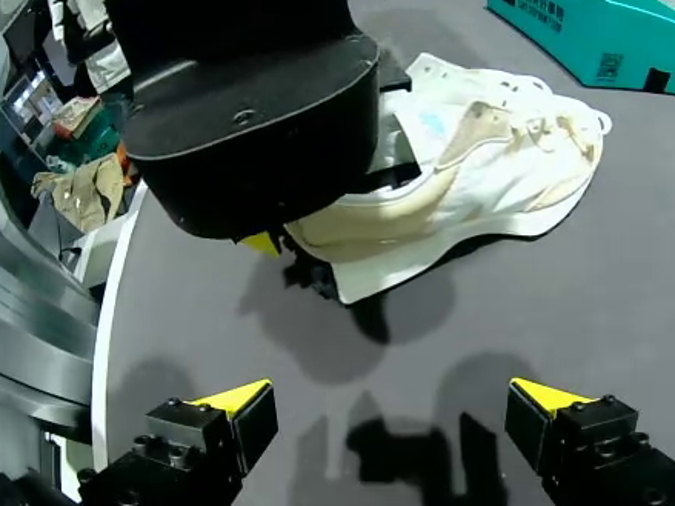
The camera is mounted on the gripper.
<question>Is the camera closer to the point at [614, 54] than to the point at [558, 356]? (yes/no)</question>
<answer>no</answer>
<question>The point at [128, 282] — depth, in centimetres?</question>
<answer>32 cm</answer>
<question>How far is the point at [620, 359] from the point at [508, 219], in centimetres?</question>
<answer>13 cm</answer>
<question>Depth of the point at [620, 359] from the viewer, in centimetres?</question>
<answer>15 cm</answer>
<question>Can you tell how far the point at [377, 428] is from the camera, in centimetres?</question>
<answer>18 cm</answer>
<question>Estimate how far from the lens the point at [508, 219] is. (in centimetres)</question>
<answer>21 cm</answer>
